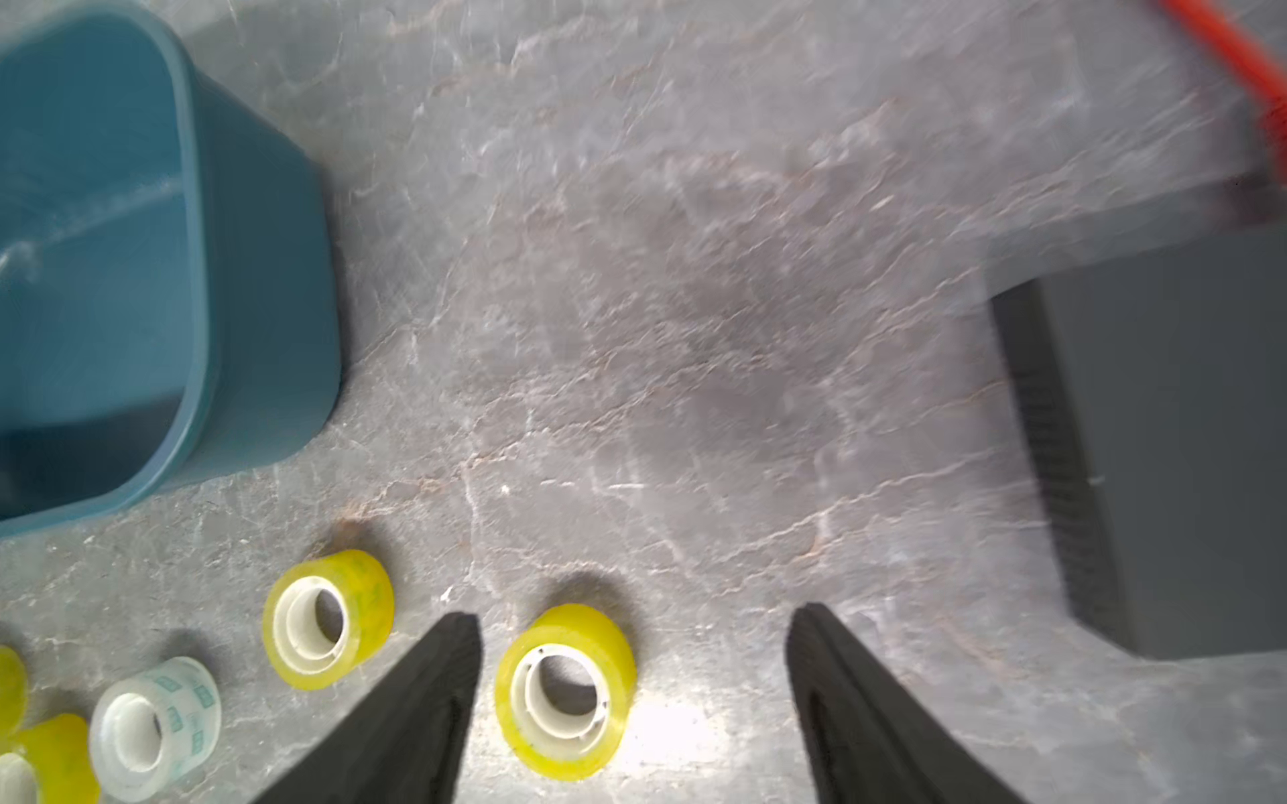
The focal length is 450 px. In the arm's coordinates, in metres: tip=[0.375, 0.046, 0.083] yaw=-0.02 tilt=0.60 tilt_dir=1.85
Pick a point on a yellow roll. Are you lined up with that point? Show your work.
Yellow roll: at (310, 660)
Spot straight below the gripper: (676, 560)
Error right in the picture ~ -0.144 m
Error up in the picture ~ -0.041 m
Picture right, in the arm's axes = (cos(yaw), sin(yaw)) = (cos(-0.02), sin(-0.02)) = (1.000, -0.020)
Picture up, in the arm's axes = (-sin(yaw), cos(yaw)) = (0.020, 1.000)
Move = error right * picture right + error up * picture up = -0.144 * (1.000, -0.020) + (-0.041) * (0.020, 1.000) = (-0.145, -0.038) m
Target = tip + move = (0.375, 0.046) + (-0.145, -0.038) = (0.230, 0.008) m
Distance to move = sqrt((-0.145)**2 + (-0.038)**2) = 0.150 m
Lined up (within 0.02 m)? 0.150 >= 0.02, so no
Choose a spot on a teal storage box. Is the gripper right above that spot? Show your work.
Teal storage box: at (171, 333)
Spot straight below the gripper: (676, 560)
Error right in the picture ~ -0.249 m
Error up in the picture ~ 0.089 m
Picture right, in the arm's axes = (cos(yaw), sin(yaw)) = (cos(-0.02), sin(-0.02)) = (1.000, -0.020)
Picture up, in the arm's axes = (-sin(yaw), cos(yaw)) = (0.020, 1.000)
Move = error right * picture right + error up * picture up = -0.249 * (1.000, -0.020) + 0.089 * (0.020, 1.000) = (-0.247, 0.094) m
Target = tip + move = (0.375, 0.046) + (-0.247, 0.094) = (0.128, 0.140) m
Distance to move = sqrt((-0.247)**2 + 0.094**2) = 0.264 m
Lined up (within 0.02 m)? 0.264 >= 0.02, so no
